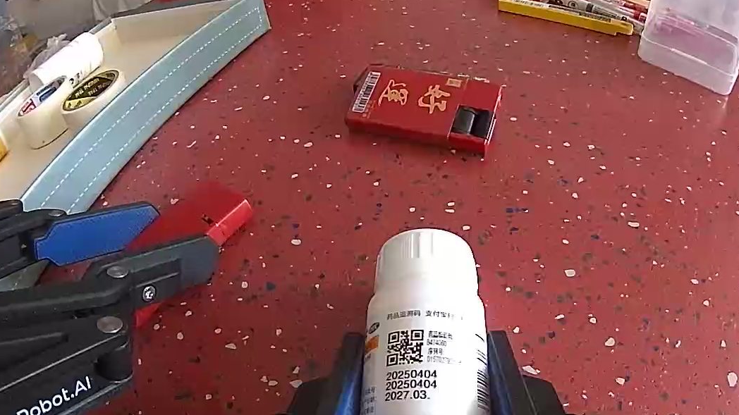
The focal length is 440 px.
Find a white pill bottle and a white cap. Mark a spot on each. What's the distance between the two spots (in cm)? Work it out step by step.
White pill bottle: at (427, 349), depth ≈ 9.6 cm
White cap: at (439, 254), depth ≈ 11.5 cm
Offset in the image plane ≈ 2.1 cm
Depth offset = 11.5 - 9.6 = 1.9 cm
Total distance = √(offset in the image plane² + depth offset²) = √(2.1² + 1.9²) = 2.8 cm
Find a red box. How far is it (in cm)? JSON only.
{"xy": [435, 108], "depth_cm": 18.7}
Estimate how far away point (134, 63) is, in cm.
28.7
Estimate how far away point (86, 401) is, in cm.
7.1
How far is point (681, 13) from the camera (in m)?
0.210
